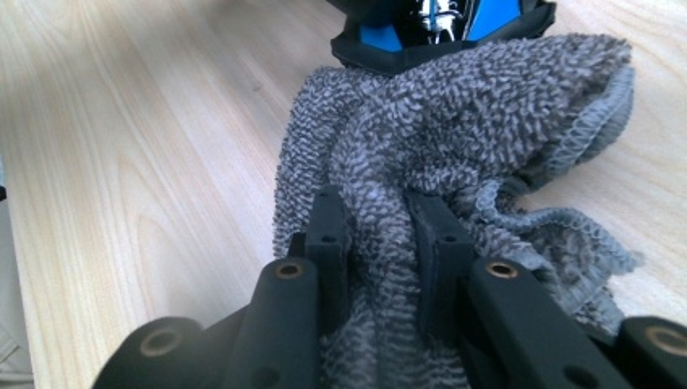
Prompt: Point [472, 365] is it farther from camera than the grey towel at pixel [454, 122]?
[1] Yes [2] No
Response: 2

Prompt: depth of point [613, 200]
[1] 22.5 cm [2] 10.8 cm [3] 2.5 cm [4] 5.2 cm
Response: 2

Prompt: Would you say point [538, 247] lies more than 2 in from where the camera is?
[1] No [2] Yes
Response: 2

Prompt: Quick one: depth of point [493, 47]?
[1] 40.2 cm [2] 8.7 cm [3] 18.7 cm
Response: 2

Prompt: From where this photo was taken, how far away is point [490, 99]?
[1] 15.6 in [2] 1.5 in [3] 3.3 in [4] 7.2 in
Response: 3

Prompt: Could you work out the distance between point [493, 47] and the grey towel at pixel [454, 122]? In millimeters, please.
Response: 21 mm

